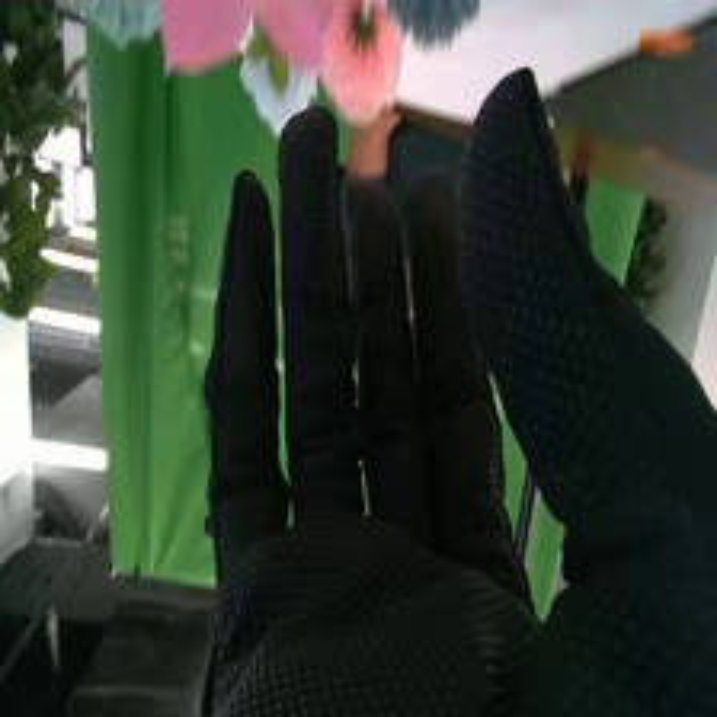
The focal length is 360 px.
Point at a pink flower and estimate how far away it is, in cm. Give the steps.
Position in the image: (363, 49)
Edges: (324, 62), (398, 62)
Apparent size = 398 - 324 = 74 px
Real size ≈ 4.0 cm
Depth = focal length * real size / apparent size = 360 * 4.0 / 74 = 19.5 cm
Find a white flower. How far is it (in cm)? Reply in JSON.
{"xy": [273, 107], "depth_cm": 22.4}
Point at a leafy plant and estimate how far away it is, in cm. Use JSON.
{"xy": [36, 104], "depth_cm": 220.3}
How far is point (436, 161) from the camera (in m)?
0.74
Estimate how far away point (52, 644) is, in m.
2.49
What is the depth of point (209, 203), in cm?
126.2
